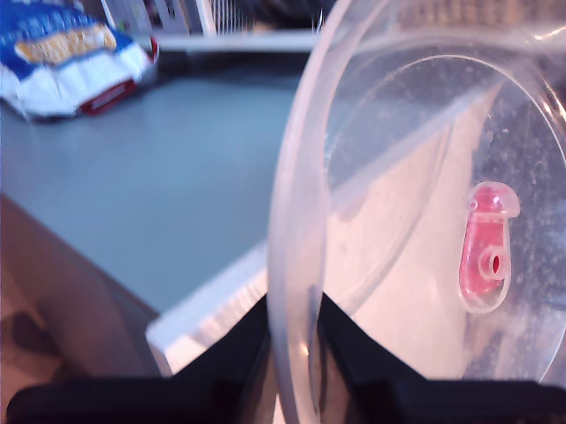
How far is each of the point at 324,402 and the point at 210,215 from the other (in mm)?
245

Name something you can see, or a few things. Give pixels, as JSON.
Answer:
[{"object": "plastic microwave lid", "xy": [416, 203]}]

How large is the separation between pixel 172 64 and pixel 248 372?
87.5cm

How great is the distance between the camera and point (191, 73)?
843mm

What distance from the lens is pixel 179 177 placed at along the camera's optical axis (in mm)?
411

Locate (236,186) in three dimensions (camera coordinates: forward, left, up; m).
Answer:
(0.366, 0.047, 0.023)

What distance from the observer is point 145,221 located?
346mm

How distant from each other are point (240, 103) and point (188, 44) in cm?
18.8

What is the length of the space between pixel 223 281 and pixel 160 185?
212 mm

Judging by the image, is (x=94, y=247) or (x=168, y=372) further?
(x=94, y=247)

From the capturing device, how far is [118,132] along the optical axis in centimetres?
58.6

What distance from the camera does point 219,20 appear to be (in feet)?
2.065

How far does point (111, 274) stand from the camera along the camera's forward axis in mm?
288

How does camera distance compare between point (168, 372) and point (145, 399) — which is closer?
point (145, 399)

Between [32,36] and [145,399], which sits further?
[32,36]

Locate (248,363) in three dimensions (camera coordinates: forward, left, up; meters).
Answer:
(0.084, 0.008, -0.032)

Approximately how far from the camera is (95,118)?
26.45 inches

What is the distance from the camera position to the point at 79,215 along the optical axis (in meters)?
0.381
